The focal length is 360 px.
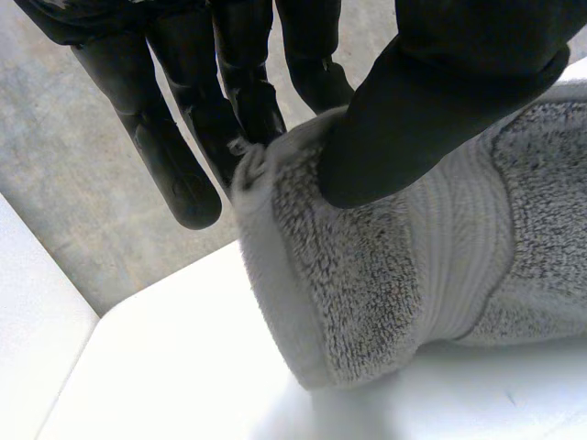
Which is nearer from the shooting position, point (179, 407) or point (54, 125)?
point (179, 407)

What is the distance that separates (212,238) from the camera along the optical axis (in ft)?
2.21

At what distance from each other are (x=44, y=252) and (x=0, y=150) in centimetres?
17.1

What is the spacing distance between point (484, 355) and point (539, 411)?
48 mm

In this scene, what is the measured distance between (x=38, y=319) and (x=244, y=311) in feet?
0.99

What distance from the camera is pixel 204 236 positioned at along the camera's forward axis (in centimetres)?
67.0

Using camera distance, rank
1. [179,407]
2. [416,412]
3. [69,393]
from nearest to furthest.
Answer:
1. [416,412]
2. [179,407]
3. [69,393]

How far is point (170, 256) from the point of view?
66.4cm

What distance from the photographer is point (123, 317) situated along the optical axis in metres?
0.59

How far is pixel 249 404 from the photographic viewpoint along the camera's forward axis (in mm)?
293

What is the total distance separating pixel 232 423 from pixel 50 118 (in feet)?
1.78

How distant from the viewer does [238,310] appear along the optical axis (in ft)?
1.44

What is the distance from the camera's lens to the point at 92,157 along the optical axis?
1.938 ft

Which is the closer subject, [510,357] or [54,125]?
[510,357]

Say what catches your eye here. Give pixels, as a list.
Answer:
- towel (366,275)

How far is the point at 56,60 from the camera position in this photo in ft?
1.78

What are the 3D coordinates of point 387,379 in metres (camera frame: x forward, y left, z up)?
(0.257, -0.067, -0.112)

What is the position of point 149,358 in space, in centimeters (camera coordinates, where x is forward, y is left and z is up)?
(43.0, 17.5, -16.4)
